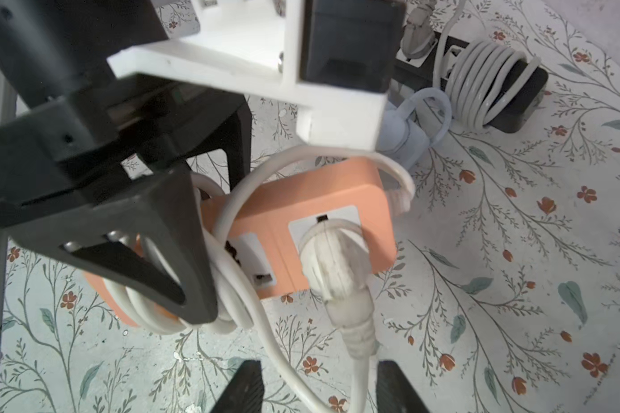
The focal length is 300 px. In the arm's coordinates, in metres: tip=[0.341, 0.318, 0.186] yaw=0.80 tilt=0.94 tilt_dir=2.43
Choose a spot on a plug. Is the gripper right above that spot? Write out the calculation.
Plug: at (418, 35)
Going straight down, the gripper lands at: (336, 376)
Gap right in the image ≈ 0.091 m
Gap up in the image ≈ 0.289 m
Image right, in the arm's axes = (cos(yaw), sin(yaw)) = (cos(0.80), sin(0.80)) = (0.697, 0.717)
Image up, in the arm's axes = (-sin(yaw), cos(yaw)) = (-0.717, 0.697)
Move = gap right × image right + gap up × image up = 0.091 × (0.697, 0.717) + 0.289 × (-0.717, 0.697) = (-0.144, 0.267) m
Target = tip + move = (0.341, 0.318) + (-0.144, 0.267) = (0.197, 0.585) m
Distance to move = √((-0.144)² + 0.267²) = 0.303 m
Lined up (within 0.02 m)? 0.303 ≥ 0.02, so no
